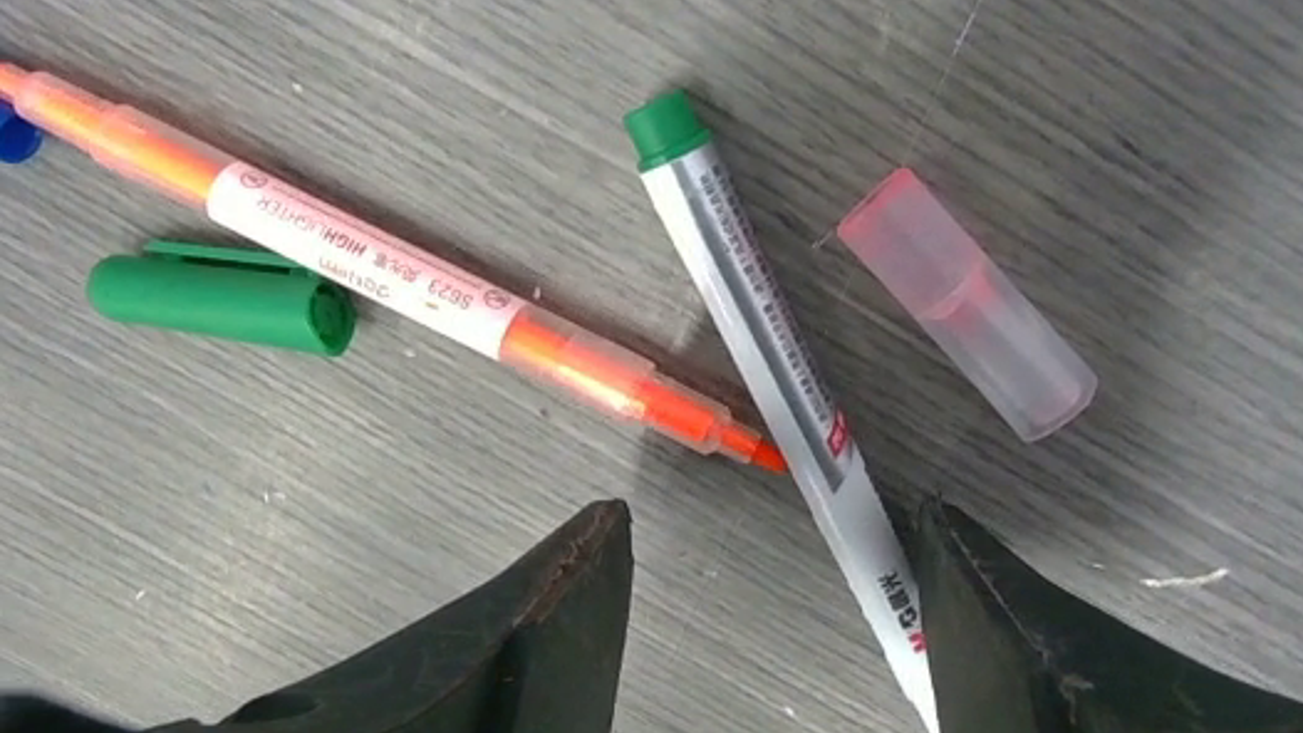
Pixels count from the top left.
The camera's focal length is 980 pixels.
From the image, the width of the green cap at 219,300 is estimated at 0.014 metres.
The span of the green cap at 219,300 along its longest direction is 0.043 metres.
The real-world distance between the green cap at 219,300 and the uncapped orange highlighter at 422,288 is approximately 0.034 metres.
